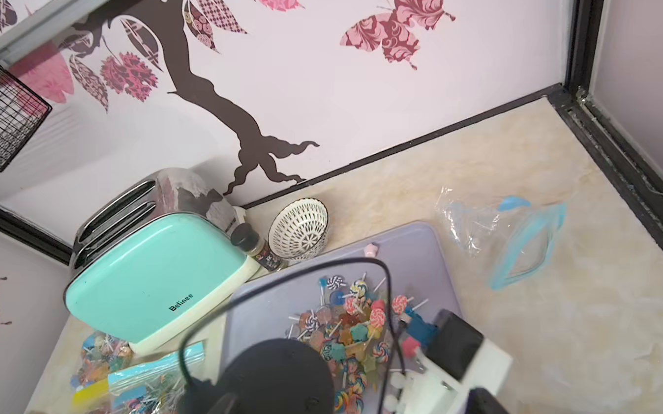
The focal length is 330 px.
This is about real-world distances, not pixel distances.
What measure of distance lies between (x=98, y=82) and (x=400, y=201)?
0.550 m

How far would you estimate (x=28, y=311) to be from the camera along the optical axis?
777mm

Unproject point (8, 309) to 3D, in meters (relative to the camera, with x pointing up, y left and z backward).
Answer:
(-0.208, 0.687, -0.751)

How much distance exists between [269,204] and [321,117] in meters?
0.216

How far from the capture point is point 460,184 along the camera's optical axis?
557mm

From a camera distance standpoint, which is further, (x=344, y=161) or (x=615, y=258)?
(x=344, y=161)

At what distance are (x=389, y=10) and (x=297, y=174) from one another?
346 millimetres

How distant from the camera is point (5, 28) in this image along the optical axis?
53.2 cm

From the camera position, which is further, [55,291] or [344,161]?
[55,291]

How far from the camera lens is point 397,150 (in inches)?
27.19

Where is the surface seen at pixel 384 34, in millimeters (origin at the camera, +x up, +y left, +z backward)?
(266, -90, -559)

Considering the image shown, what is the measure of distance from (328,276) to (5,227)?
71.6 cm

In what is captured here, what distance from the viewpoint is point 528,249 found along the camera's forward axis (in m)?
0.431

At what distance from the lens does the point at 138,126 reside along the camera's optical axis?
658mm

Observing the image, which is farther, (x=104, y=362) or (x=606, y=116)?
(x=104, y=362)

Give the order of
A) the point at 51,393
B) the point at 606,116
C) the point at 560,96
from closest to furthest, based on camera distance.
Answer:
the point at 606,116
the point at 560,96
the point at 51,393

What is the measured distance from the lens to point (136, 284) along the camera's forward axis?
53.4cm

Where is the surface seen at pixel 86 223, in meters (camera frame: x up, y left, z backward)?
(-0.029, 0.422, -0.609)

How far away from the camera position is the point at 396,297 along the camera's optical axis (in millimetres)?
481

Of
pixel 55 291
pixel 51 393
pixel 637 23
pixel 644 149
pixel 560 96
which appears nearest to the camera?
pixel 637 23

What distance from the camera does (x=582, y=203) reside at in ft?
1.451

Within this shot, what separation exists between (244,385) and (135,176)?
67.9cm

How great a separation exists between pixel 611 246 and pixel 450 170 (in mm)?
260
